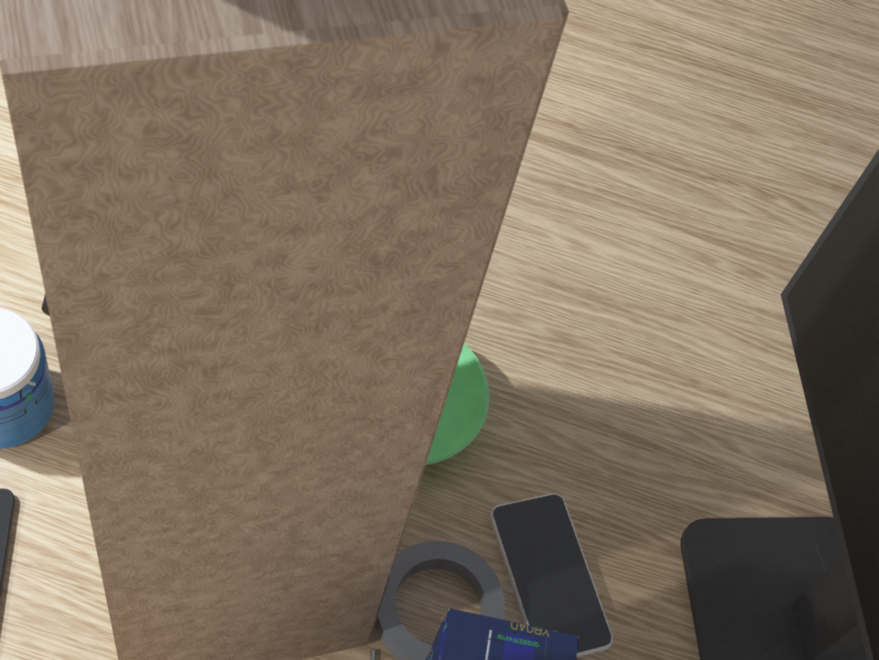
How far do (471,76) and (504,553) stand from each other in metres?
0.72

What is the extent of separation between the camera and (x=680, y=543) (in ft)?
3.93

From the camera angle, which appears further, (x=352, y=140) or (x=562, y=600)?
(x=562, y=600)

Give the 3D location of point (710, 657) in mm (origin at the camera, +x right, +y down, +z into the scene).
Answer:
(231, 279, 1139)

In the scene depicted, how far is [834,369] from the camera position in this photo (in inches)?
42.43

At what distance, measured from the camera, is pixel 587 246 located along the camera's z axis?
135.6 cm

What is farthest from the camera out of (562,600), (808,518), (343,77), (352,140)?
(808,518)

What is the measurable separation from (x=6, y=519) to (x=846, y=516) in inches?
26.94

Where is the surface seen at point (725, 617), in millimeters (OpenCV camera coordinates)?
(248, 249, 1160)

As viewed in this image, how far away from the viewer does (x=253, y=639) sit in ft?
3.35

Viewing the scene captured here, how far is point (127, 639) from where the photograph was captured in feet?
3.10

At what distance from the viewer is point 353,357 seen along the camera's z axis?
0.67 m

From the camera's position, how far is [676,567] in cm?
118.9

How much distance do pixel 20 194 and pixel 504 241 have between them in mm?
475

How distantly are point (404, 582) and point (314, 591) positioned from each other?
0.20 m

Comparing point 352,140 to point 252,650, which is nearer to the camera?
point 352,140

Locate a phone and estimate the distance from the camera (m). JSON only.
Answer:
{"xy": [550, 570], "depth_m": 1.161}

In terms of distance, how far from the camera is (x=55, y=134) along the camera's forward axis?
1.541 ft
